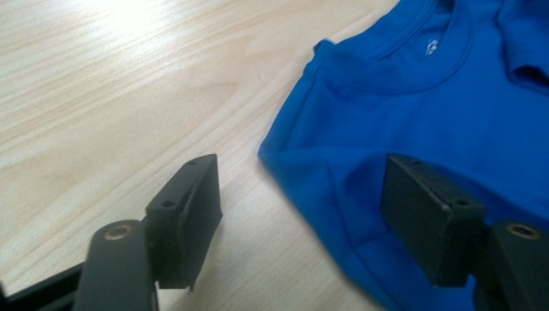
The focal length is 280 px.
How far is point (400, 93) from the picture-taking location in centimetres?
14.3

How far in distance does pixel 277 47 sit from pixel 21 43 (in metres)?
0.130

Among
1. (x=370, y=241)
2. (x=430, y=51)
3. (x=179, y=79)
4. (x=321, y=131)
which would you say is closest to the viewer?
(x=370, y=241)

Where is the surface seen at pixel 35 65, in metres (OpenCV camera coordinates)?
(-0.115, -0.043, 0.134)

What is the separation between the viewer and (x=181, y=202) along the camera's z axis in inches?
2.71

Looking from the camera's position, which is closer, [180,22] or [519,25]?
[180,22]

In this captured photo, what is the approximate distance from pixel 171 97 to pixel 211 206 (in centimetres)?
7.1

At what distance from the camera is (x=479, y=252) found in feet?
0.211

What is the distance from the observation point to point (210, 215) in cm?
8.6

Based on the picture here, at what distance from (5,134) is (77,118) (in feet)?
0.087

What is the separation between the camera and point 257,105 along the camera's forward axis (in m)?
0.138

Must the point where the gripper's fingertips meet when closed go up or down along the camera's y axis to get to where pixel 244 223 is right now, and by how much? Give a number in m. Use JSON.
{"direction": "down", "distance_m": 0.019}

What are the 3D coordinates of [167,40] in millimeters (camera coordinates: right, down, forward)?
(-58, -62, 152)

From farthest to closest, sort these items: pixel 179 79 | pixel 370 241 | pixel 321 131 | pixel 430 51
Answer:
pixel 430 51 > pixel 179 79 > pixel 321 131 > pixel 370 241

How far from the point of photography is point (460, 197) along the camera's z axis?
70mm

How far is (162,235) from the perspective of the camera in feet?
0.214

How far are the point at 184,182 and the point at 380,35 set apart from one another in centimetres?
15.1

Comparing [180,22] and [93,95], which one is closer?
[93,95]

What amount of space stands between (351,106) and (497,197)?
0.068 m

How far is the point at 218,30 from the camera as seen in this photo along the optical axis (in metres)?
0.160

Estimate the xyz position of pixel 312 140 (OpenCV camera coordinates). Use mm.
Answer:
(15, -6, 114)

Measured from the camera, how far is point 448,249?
0.068 meters

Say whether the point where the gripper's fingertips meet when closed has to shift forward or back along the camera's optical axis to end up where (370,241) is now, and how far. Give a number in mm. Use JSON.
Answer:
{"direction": "back", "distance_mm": 20}

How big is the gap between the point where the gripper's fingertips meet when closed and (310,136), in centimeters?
1.6

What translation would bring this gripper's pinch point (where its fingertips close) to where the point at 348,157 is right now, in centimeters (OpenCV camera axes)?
(1.8, -0.7, -0.9)

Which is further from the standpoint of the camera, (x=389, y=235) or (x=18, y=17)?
(x=18, y=17)
